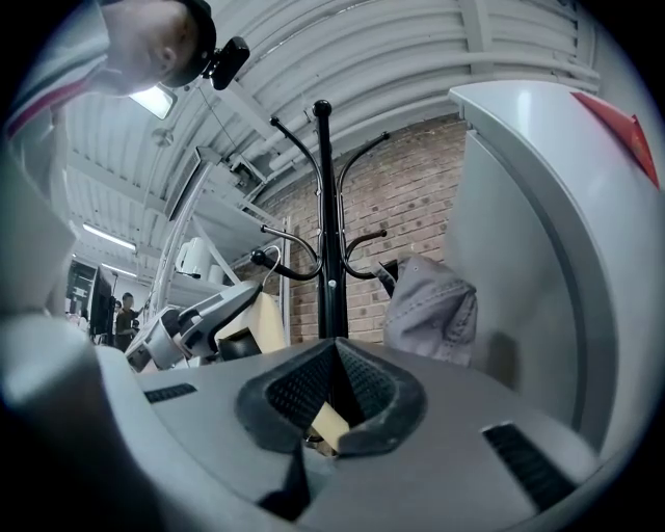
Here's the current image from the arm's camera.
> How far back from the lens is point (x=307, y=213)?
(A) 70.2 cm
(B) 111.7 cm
(B) 111.7 cm
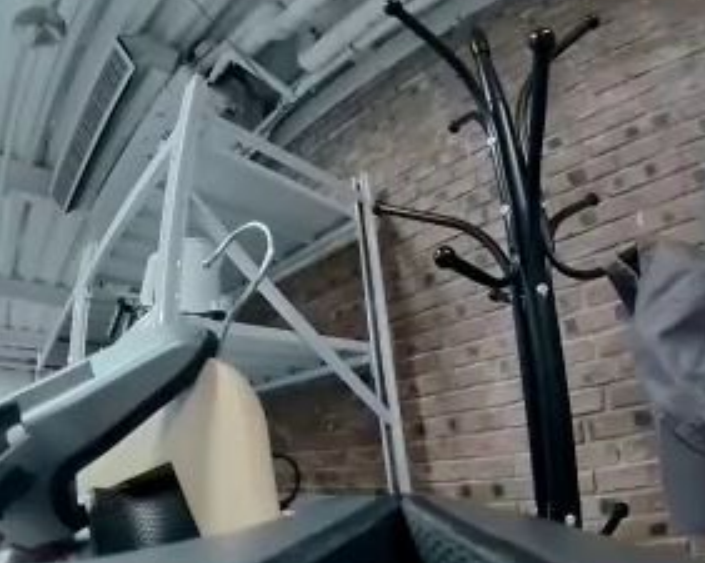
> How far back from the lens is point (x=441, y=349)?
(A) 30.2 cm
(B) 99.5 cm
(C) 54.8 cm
(B) 99.5 cm
